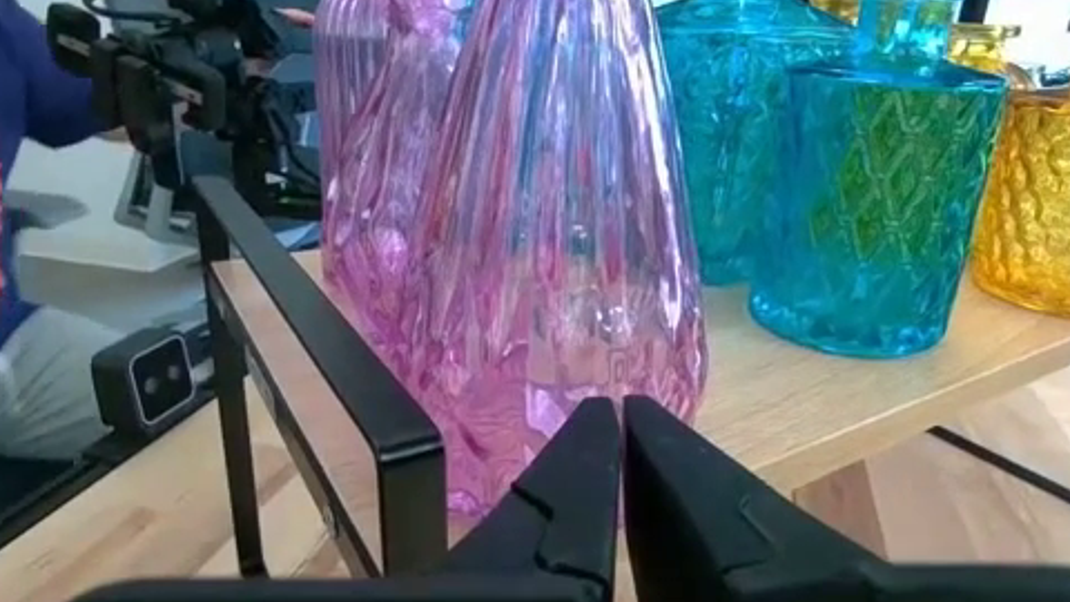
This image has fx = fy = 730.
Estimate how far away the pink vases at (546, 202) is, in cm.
13.5
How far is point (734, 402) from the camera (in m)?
0.188
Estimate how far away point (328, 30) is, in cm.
21.5
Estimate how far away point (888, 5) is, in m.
0.206
